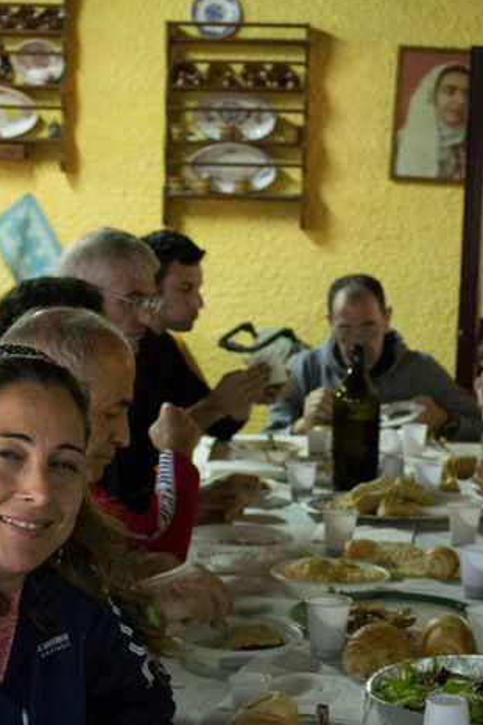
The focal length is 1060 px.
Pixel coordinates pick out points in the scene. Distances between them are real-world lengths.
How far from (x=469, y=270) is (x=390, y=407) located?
1.35m

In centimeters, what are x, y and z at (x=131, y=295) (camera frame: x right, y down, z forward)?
(-30, -18, 296)

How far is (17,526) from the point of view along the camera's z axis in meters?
1.30

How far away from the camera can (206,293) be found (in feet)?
20.5

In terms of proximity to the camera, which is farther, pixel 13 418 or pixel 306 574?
pixel 306 574

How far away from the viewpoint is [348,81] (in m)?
6.14

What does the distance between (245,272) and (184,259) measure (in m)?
2.09

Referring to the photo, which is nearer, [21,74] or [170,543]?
[170,543]

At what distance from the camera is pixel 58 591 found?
1.42m

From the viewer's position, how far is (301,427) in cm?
445

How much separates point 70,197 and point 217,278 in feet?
3.20

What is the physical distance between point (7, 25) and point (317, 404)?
320cm

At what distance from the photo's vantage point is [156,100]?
20.3ft

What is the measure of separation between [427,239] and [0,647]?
5231mm

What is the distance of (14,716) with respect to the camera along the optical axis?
123 cm

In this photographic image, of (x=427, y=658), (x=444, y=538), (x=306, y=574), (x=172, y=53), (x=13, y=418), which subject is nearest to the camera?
(x=13, y=418)

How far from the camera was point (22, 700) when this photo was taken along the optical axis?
4.12 feet

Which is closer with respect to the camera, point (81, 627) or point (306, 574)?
point (81, 627)

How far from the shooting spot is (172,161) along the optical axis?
242 inches

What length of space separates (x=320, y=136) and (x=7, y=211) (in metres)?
1.86

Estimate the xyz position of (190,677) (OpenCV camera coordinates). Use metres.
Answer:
(-0.08, 0.52, 1.73)

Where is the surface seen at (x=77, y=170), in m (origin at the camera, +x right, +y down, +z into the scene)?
(-0.95, -1.11, 6.24)

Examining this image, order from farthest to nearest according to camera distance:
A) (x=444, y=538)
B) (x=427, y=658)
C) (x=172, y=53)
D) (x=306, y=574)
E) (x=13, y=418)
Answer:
(x=172, y=53)
(x=444, y=538)
(x=306, y=574)
(x=427, y=658)
(x=13, y=418)
